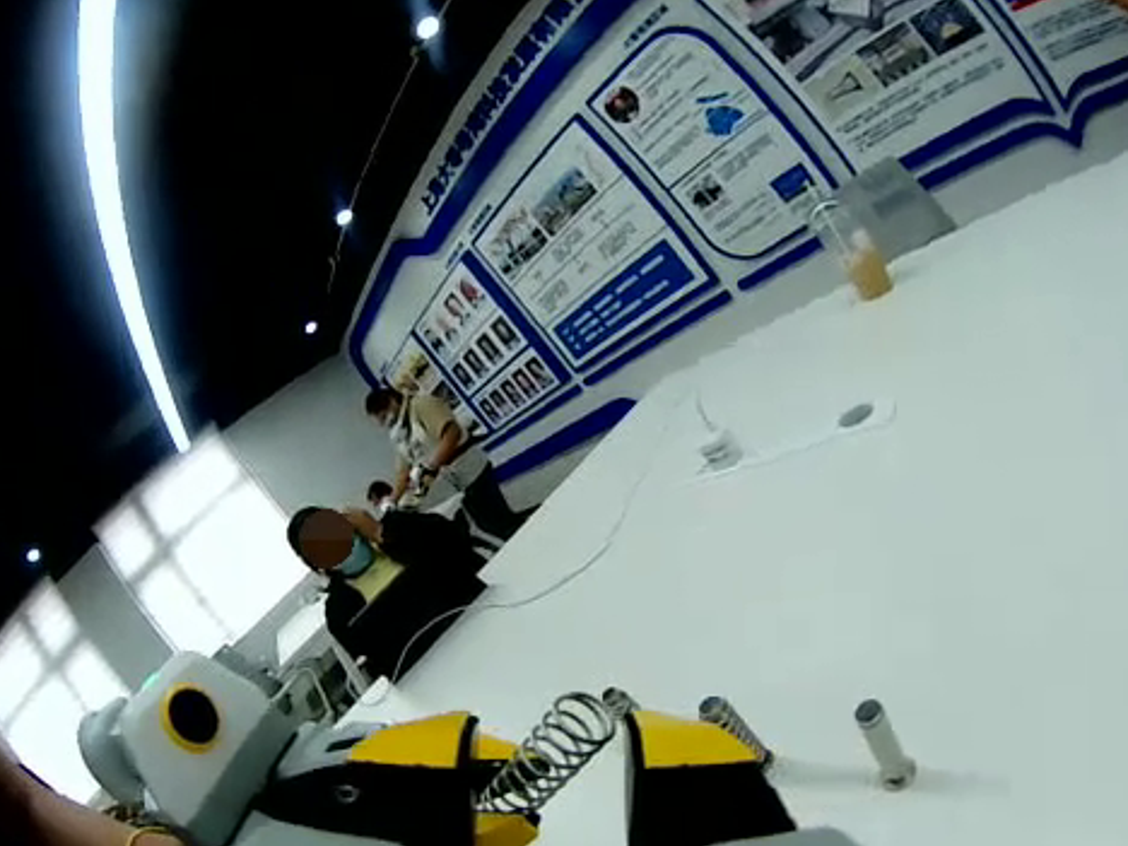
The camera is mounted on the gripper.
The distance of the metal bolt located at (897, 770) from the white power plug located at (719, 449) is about 43.7 cm.
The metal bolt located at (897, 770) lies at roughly 14.8 cm from the camera.
